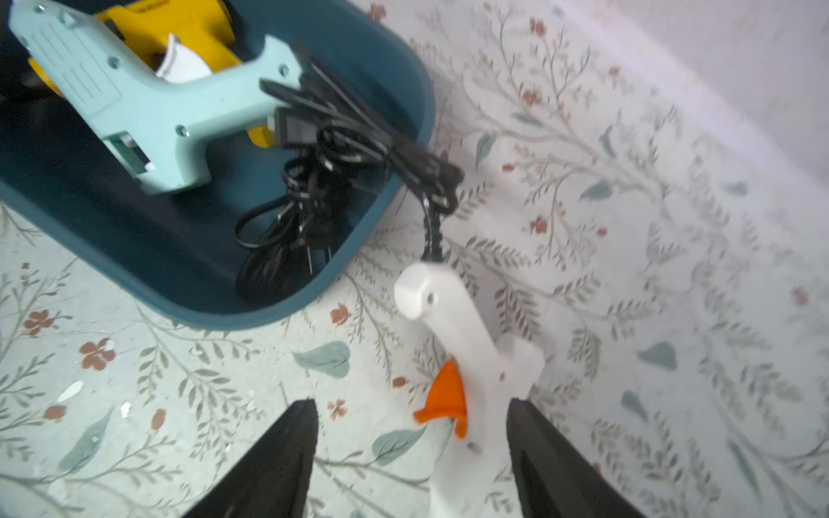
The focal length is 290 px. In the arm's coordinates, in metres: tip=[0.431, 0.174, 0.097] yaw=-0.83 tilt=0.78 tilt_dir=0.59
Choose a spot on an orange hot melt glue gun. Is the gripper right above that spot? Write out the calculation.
Orange hot melt glue gun: pixel (145, 22)
Where the gripper would land: (391, 388)
Error right in the image: about -0.160 m
Error up in the image: about 0.196 m
Image right, in the arm's axes = (cos(yaw), sin(yaw)) = (cos(-0.83), sin(-0.83)) = (0.675, -0.738)
Image up, in the arm's axes = (-sin(yaw), cos(yaw)) = (0.738, 0.675)
Move = error right * image right + error up * image up = -0.160 * (0.675, -0.738) + 0.196 * (0.738, 0.675) = (0.037, 0.250) m
Goal = tip + move = (0.431, 0.174) + (0.037, 0.250) = (0.468, 0.424) m
Distance to move = sqrt(0.037^2 + 0.250^2) = 0.253 m
Lined up (within 0.02 m)? 0.253 >= 0.02, so no
